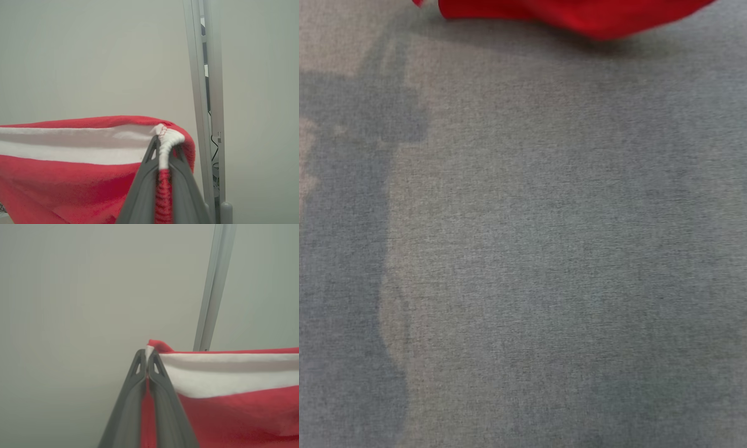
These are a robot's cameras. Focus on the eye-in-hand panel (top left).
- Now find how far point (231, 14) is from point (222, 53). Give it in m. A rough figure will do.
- About 0.09 m, straight-line.
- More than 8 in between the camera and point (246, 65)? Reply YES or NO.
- YES
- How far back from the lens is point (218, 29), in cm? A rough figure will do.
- Approximately 37 cm.
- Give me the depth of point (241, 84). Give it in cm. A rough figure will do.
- 37 cm from the camera.
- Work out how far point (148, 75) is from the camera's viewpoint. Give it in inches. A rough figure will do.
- Close to 17 in.
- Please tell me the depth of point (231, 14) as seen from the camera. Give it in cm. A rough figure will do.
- About 36 cm.
